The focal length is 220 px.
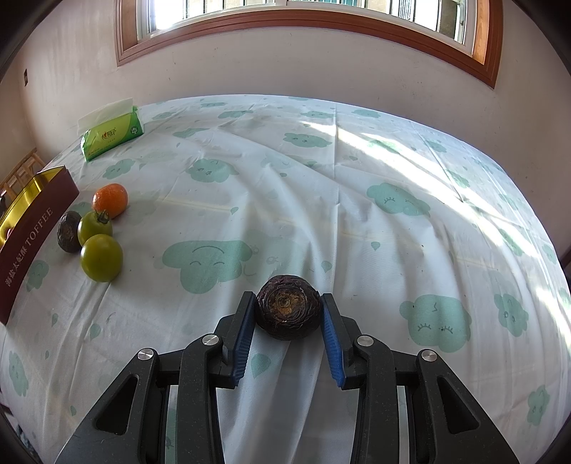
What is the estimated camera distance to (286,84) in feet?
1.953

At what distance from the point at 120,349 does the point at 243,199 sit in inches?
6.13

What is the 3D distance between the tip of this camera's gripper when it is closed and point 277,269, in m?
0.024

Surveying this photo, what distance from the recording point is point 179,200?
188 millimetres

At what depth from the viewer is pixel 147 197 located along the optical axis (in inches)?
7.55

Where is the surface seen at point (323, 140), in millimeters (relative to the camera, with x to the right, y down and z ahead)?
(50, -140, 278)

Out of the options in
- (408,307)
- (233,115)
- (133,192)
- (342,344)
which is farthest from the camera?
(233,115)

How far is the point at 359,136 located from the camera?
301mm

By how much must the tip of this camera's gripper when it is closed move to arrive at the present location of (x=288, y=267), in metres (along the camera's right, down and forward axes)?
(0.000, -0.020, 0.015)

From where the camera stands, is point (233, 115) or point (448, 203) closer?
point (448, 203)

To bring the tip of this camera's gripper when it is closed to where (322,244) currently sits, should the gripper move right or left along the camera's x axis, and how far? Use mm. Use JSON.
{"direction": "right", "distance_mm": 25}

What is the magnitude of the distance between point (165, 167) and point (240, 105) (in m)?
0.260

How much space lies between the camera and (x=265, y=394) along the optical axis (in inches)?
3.62

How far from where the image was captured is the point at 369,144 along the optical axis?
281 millimetres

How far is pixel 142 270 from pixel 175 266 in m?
0.029

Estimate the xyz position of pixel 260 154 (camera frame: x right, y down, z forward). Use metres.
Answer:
(-0.030, -0.103, 0.241)

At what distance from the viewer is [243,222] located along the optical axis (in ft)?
0.558

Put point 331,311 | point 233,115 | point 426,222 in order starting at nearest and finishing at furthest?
point 331,311 < point 426,222 < point 233,115

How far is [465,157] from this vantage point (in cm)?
32.0

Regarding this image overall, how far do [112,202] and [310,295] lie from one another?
0.635ft

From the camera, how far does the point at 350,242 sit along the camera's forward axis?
0.160 m

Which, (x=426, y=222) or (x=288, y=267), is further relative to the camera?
(x=426, y=222)

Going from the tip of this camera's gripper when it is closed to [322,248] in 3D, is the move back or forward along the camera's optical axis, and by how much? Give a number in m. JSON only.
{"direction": "forward", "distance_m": 0.026}

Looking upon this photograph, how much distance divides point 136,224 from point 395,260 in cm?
22.2

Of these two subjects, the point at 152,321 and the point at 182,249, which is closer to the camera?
the point at 152,321

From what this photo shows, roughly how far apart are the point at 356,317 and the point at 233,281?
8.1 centimetres

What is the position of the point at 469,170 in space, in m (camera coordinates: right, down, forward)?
(0.332, -0.129, 0.281)
